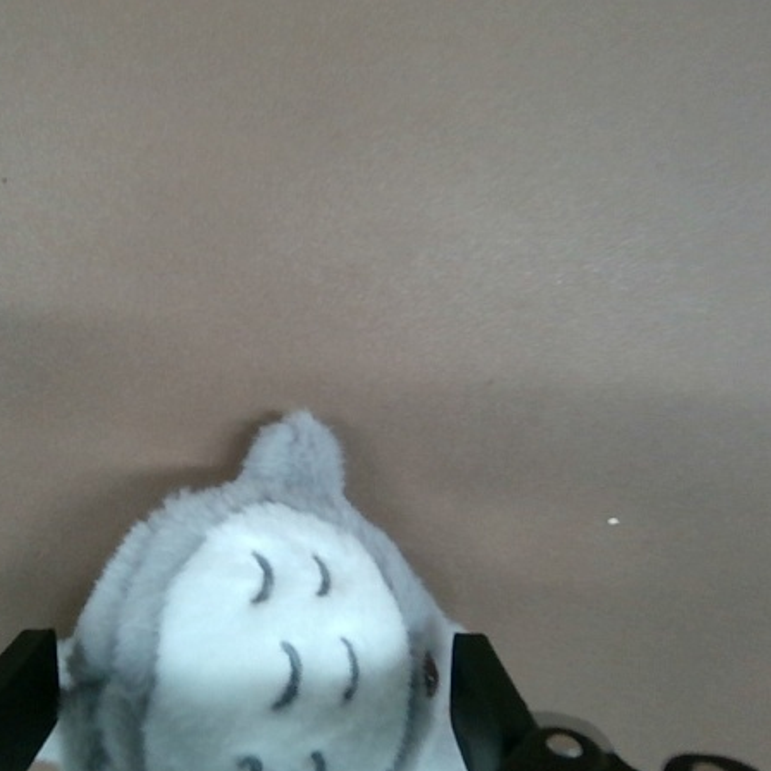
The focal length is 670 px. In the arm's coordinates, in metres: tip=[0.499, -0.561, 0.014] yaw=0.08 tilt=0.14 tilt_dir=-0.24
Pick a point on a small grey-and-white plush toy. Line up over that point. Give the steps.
Small grey-and-white plush toy: pixel (259, 651)
Going straight down, the gripper lands at: (254, 670)
Gap right in the picture ≈ -0.001 m
Gap up in the picture ≈ 0.021 m
Picture right, in the arm's axes = (cos(yaw), sin(yaw)) = (cos(0.08), sin(0.08)) = (0.997, 0.080)
Picture up, in the arm's axes = (-sin(yaw), cos(yaw)) = (-0.080, 0.997)
Move = gap right × picture right + gap up × picture up = -0.001 × (0.997, 0.080) + 0.021 × (-0.080, 0.997) = (-0.003, 0.021) m
Target = tip + move = (0.499, -0.561) + (-0.003, 0.021) = (0.496, -0.540) m
Distance to move = √((-0.003)² + 0.021²) = 0.021 m
Lined up to begin with (within 0.02 m)? 0.021 ≥ 0.02, so no
